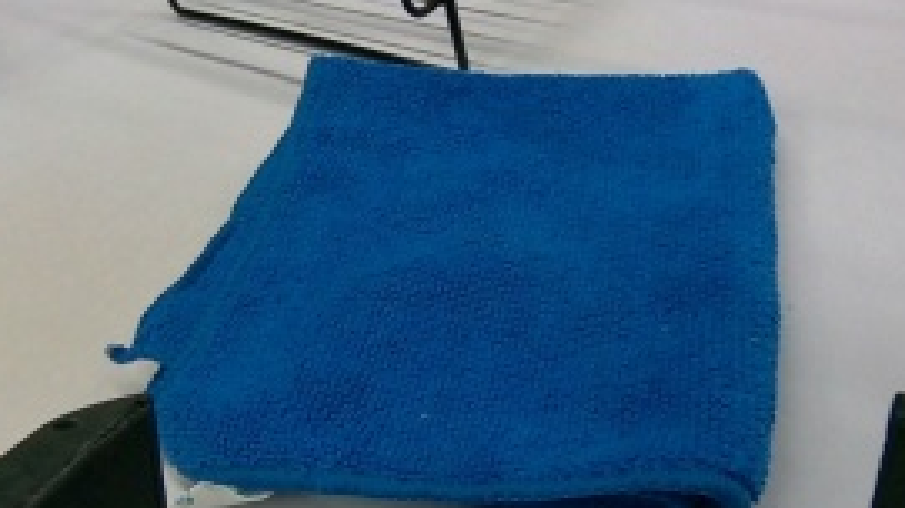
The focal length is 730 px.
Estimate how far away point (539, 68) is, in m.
0.28
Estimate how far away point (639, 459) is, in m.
0.15
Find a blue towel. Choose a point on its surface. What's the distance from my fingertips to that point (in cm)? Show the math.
Where the fingertips would meet: at (503, 409), depth ≈ 11.2 cm
Blue towel: at (465, 325), depth ≈ 18.4 cm
Forward = object depth − fingertip depth = 18.4 − 11.2 = 7.2 cm
Right of the fingertips ≈ -0.4 cm
Down from the fingertips ≈ -1.7 cm
Straight-line distance = √(forward² + right² + down²) = √(7.2² + (-0.4)² + (-1.7)²) = 7.4 cm
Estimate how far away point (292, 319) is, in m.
0.19
